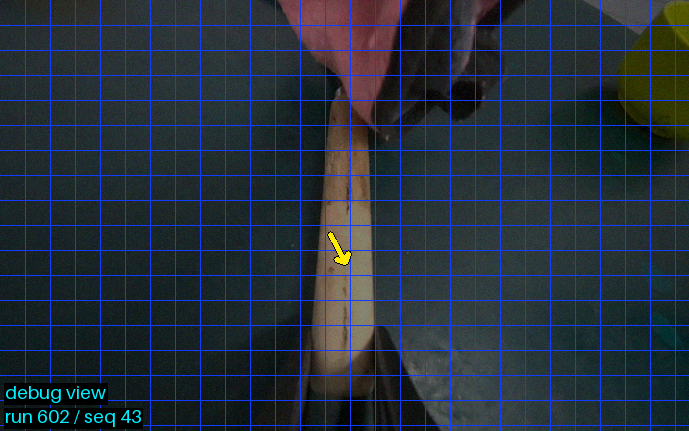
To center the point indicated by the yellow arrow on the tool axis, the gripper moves 1 mm to the right and 33 mm up.
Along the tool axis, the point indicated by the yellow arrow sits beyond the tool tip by 8 mm.
